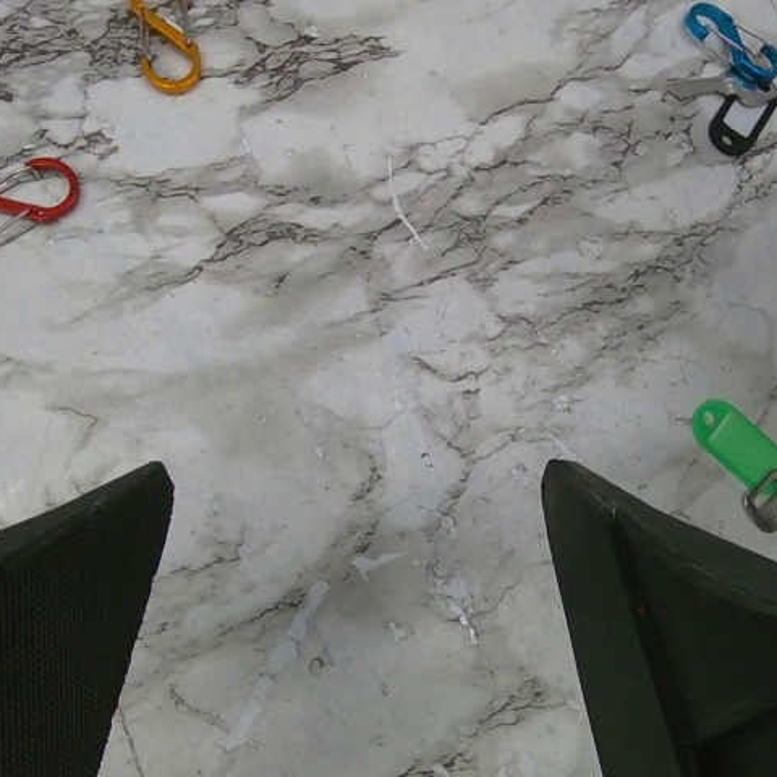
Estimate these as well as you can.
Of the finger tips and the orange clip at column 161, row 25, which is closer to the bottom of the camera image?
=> The finger tips are closer to the bottom edge than the orange clip at column 161, row 25.
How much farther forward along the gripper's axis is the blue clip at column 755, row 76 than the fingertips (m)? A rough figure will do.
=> Projected onto the approach axis, the distance from the fingertips to the blue clip at column 755, row 76 comes to 0.22 metres.
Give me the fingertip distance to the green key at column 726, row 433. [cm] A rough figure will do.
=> The distance separating the green key at column 726, row 433 from the fingertips is 19 centimetres.
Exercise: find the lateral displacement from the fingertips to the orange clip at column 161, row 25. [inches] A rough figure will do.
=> The arm's lateral step to align the jaws with the orange clip at column 161, row 25 is 3 inches to the left.
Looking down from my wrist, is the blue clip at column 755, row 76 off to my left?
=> no
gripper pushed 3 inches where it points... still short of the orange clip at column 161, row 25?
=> yes
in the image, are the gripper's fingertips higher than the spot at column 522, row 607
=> Yes.
